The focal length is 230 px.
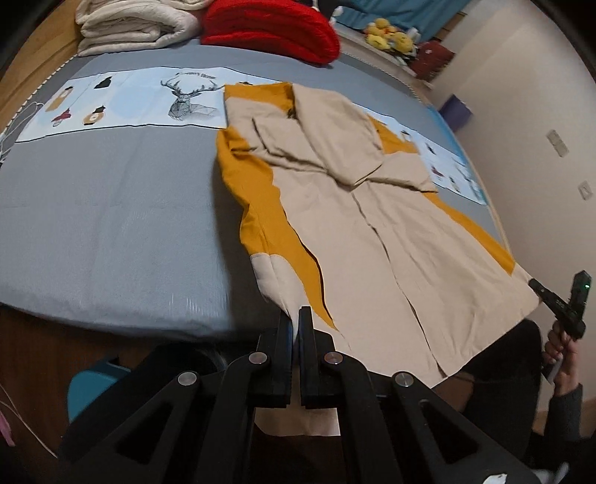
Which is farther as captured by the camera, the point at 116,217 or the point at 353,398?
the point at 116,217

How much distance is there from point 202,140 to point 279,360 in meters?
0.45

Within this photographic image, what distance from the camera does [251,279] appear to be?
0.33 meters

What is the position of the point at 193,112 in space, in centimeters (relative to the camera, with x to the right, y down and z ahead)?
(-23.2, -31.7, 41.1)

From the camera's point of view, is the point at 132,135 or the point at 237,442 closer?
the point at 237,442

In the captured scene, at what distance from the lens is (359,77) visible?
2.882 ft

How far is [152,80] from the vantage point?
41.0 cm

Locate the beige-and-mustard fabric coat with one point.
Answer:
[372, 231]

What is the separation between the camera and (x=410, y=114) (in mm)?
920

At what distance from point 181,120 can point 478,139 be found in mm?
1766

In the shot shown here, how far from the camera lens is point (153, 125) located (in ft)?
1.20

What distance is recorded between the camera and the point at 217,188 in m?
0.36

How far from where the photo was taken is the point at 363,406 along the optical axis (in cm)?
5.2

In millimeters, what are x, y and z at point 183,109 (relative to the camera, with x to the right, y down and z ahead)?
(-261, -332, 406)

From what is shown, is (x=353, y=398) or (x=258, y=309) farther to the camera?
(x=258, y=309)

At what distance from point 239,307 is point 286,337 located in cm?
23.2

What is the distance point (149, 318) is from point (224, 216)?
19.5cm

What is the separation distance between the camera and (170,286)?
28.7 centimetres
